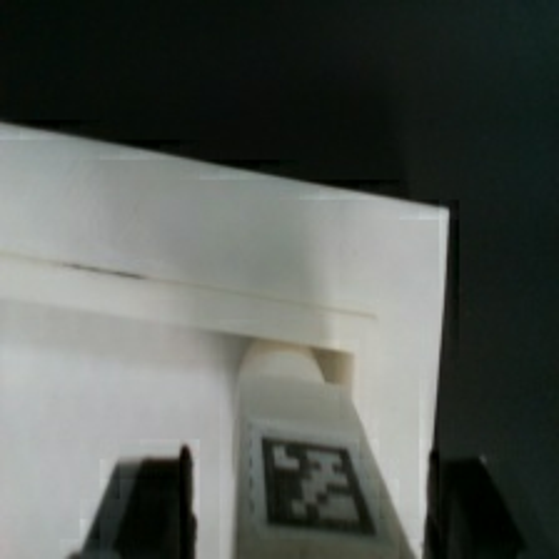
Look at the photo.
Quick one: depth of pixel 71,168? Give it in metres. 0.109 m
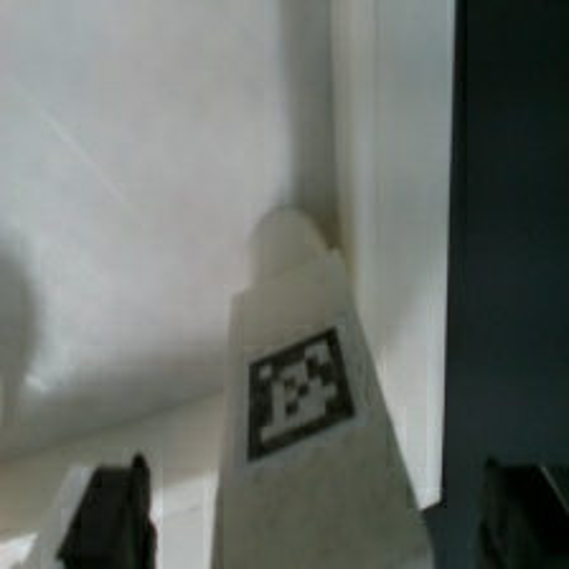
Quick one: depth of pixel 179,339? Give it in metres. 0.138 m
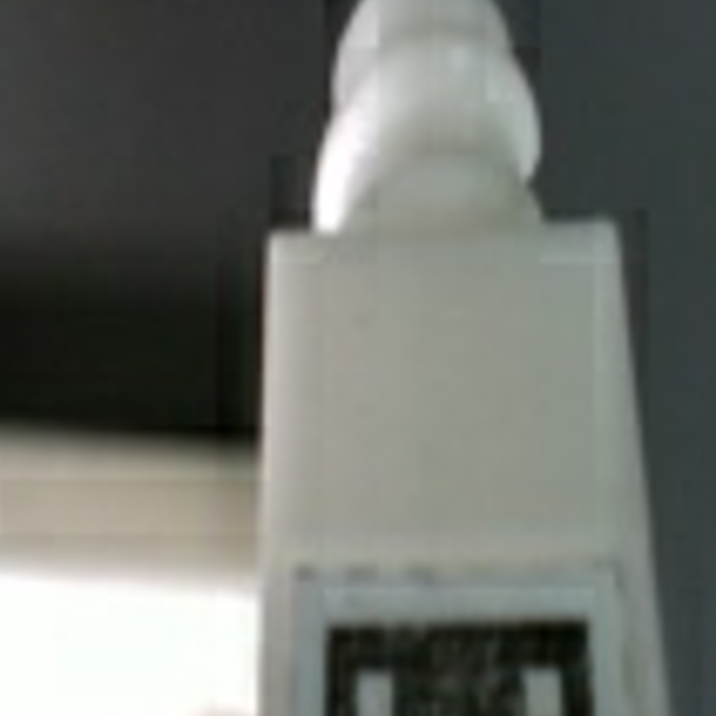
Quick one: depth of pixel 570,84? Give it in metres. 0.188 m
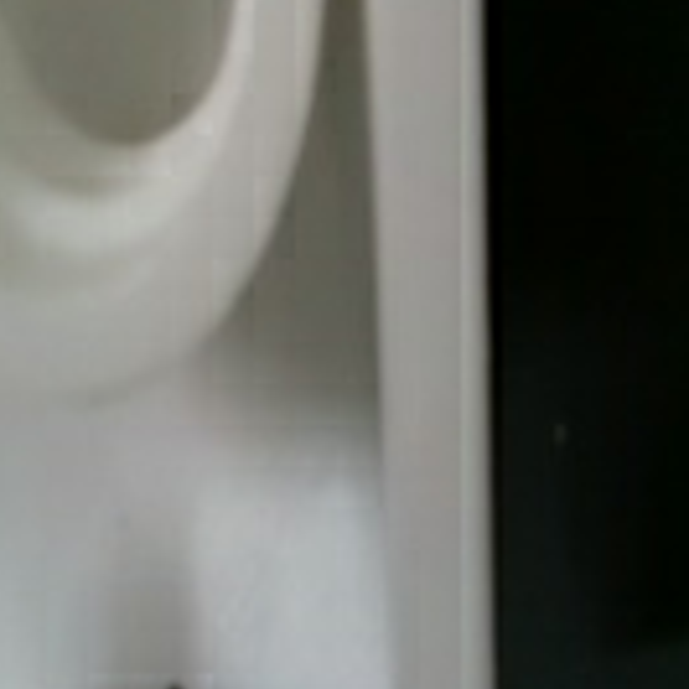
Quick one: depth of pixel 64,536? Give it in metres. 0.086 m
